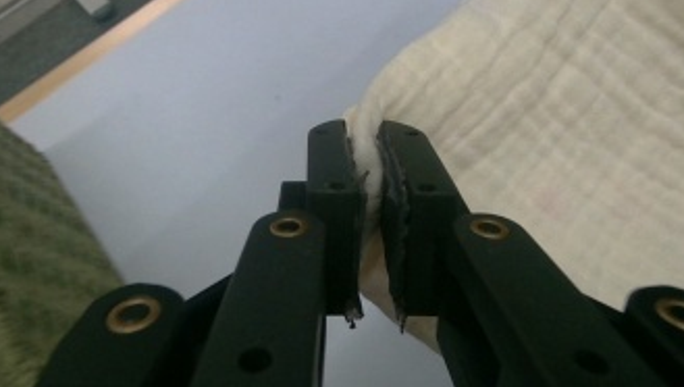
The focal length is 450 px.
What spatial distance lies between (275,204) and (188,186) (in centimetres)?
5.8

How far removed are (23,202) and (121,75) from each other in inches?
5.64

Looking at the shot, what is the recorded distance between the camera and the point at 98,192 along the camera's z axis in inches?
10.96

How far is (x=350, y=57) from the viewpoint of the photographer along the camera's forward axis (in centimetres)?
30.1

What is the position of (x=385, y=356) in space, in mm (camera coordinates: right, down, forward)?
(21, 80, 226)

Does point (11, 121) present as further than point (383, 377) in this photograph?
Yes

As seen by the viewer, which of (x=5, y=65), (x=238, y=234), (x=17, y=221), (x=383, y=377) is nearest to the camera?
(x=17, y=221)

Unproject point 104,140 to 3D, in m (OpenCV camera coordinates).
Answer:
(-0.158, -0.035, 0.294)

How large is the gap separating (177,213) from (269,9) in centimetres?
16.5

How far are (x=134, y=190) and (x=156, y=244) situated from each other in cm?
4.1

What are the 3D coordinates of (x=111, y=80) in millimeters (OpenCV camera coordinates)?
(-165, -81, 314)

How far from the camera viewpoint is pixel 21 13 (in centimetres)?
129.8

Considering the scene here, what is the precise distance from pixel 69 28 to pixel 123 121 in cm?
123.2

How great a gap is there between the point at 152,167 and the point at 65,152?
65 millimetres

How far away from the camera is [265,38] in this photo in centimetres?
31.5

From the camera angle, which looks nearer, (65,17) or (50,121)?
(50,121)

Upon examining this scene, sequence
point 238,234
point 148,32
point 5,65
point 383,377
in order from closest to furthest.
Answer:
1. point 383,377
2. point 238,234
3. point 148,32
4. point 5,65

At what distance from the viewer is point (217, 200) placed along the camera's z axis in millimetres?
269

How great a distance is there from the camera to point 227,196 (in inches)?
10.60

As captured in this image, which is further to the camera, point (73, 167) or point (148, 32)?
point (148, 32)

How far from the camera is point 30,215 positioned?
0.20 meters

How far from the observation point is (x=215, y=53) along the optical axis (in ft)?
1.03

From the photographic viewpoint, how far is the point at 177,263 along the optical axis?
0.26 metres
